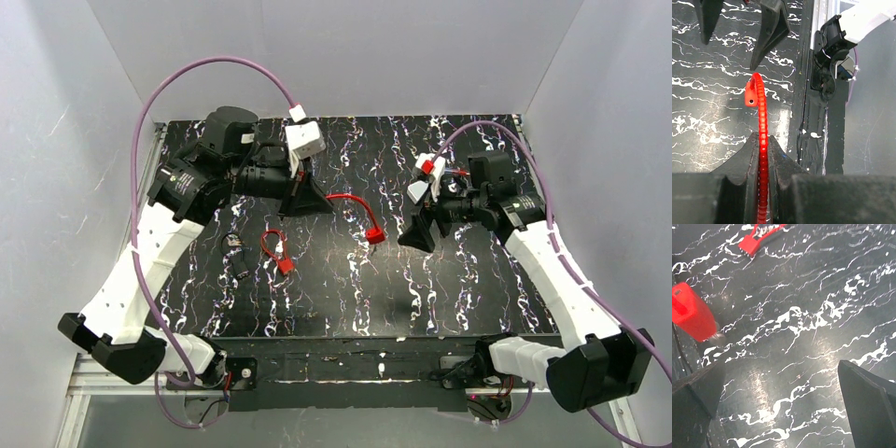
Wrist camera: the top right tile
the surface at 731,71 distance from lens - 21.2 in
Distance (the surface at 861,31, the surface at 849,144) - 11.2 in
depth order the surface at 861,31 vs the surface at 807,116 - farther - the surface at 807,116
further back: the surface at 849,144 or the surface at 882,80 - the surface at 882,80
the surface at 705,112 z distance from camera - 19.3 in
